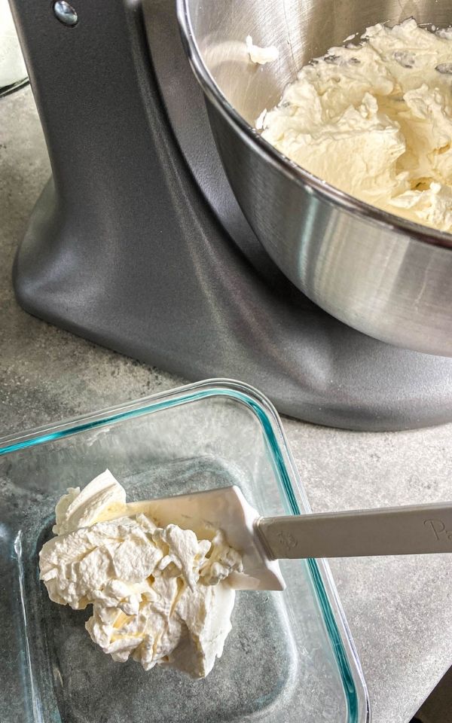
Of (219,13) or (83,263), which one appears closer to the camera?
(219,13)

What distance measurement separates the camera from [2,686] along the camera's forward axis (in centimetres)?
55

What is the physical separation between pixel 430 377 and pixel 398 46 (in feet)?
0.98

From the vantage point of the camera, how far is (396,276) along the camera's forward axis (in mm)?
408

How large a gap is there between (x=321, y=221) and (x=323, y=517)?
179 mm

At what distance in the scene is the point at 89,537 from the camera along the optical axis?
513 mm

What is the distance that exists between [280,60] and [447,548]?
1.37 ft

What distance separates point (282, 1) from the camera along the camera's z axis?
1.89 feet

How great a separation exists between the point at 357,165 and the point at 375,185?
0.02 meters

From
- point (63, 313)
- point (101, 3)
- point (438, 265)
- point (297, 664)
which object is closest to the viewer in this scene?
point (438, 265)

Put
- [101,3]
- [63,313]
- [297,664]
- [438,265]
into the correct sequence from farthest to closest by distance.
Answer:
1. [63,313]
2. [297,664]
3. [101,3]
4. [438,265]

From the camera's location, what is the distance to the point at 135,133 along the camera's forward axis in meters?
0.54

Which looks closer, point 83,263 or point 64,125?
point 64,125

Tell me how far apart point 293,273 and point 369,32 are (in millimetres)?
286

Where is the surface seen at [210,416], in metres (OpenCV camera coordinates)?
(-0.01, 0.05, 0.64)

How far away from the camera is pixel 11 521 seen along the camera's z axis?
615 mm

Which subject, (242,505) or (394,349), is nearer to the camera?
(242,505)

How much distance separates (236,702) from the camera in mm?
553

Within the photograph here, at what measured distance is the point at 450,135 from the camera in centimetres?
58

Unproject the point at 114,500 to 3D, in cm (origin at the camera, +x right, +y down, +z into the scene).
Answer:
(-9, 11, 56)

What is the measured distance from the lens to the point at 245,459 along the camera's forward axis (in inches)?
25.3

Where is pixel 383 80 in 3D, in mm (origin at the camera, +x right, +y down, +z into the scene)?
(136, -244, 623)

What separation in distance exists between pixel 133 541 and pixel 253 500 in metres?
0.15
